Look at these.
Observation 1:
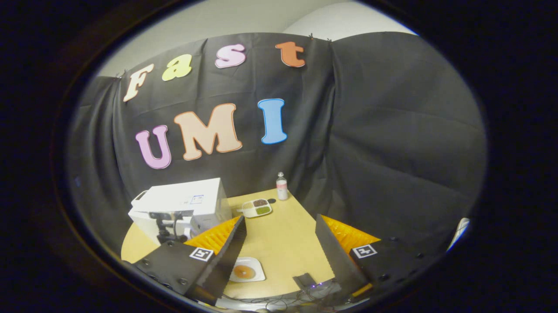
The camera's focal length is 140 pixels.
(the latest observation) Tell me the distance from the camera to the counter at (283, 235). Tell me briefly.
Roughly 51.9cm from the viewpoint.
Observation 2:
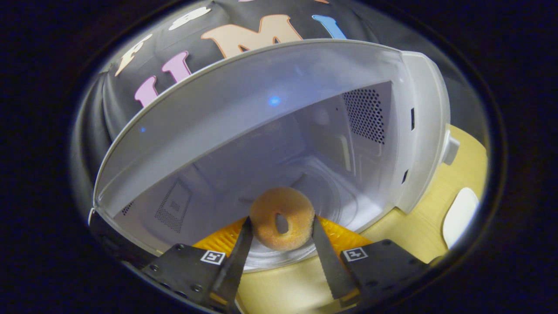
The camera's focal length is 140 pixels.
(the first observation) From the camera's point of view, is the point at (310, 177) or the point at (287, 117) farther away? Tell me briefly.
The point at (310, 177), I'd say.
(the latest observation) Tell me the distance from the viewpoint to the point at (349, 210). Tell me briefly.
About 16.8cm from the camera.
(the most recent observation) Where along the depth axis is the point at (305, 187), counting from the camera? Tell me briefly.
About 24.1cm from the camera.
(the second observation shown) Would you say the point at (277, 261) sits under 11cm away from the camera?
No
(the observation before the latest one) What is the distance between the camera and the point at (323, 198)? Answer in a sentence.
Its depth is about 102.4cm.
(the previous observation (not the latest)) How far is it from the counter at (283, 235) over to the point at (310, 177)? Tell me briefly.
55.1cm or so.
